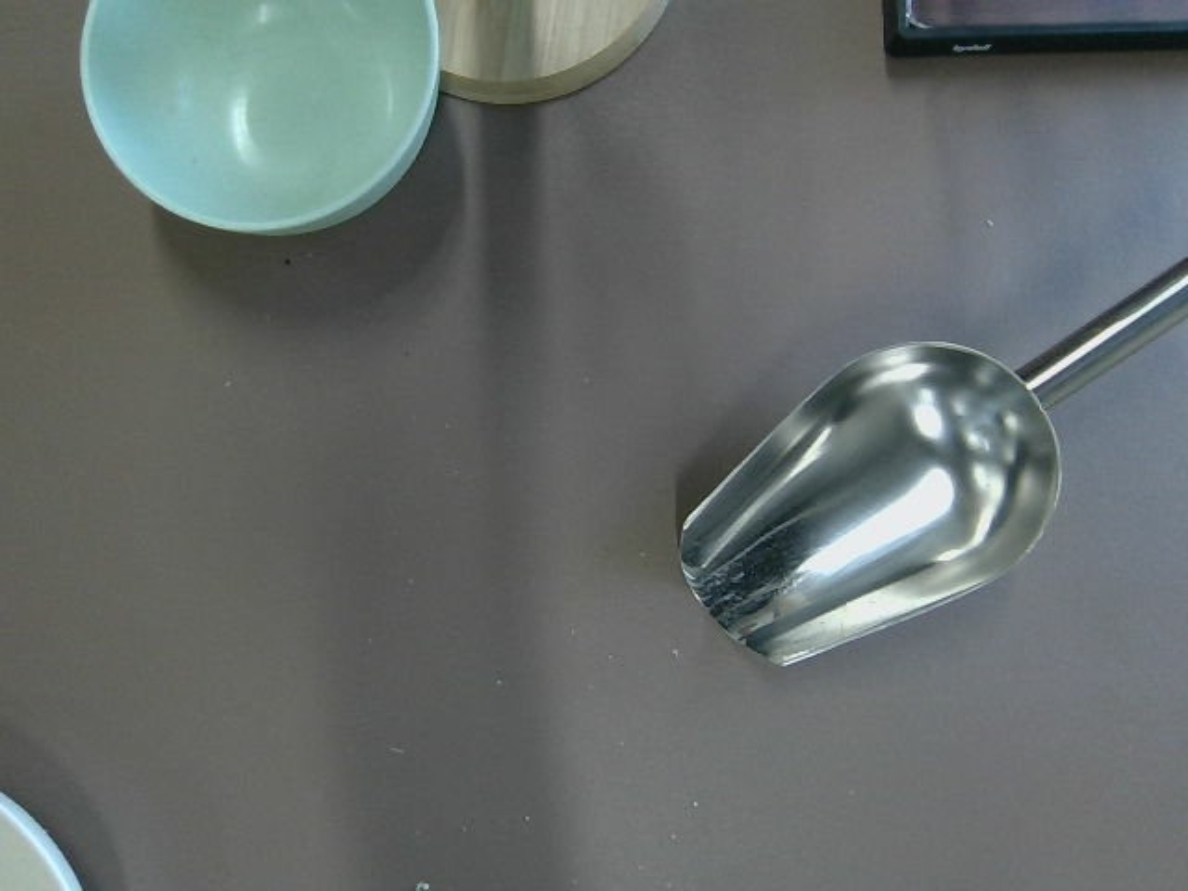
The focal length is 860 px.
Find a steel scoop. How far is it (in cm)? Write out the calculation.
Pixel: (904, 487)
Endpoints: (905, 346), (1002, 571)
Span in the image = √((1002 - 905)² + (571 - 346)²) = 245 px
Physical span ≈ 9.3 cm
Distance = focal length · physical span / span in the image = 860 · 9.3 / 245 = 32.6 cm
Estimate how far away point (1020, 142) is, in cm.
36.7
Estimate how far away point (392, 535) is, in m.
0.37
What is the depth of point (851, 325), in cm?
36.5
